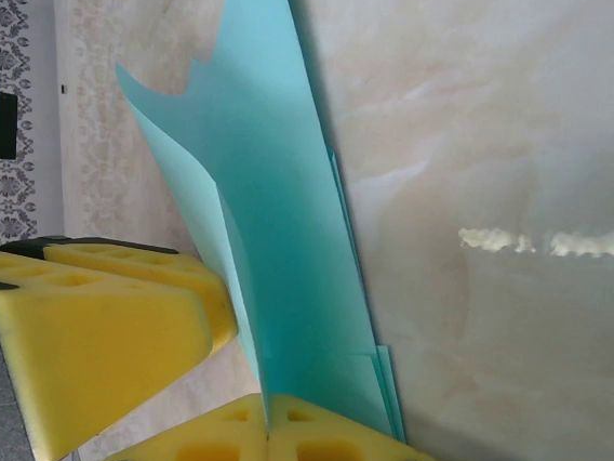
In the camera's picture, would you move the gripper up or down to point at the paper at (x=238, y=146)? Reply in plain English.
Answer: That's a move up.
Guess how far the paper at (x=238, y=146) is from the lens. Answer in centimeters. Round it. Reply in plain English.
Answer: Roughly 11 cm.
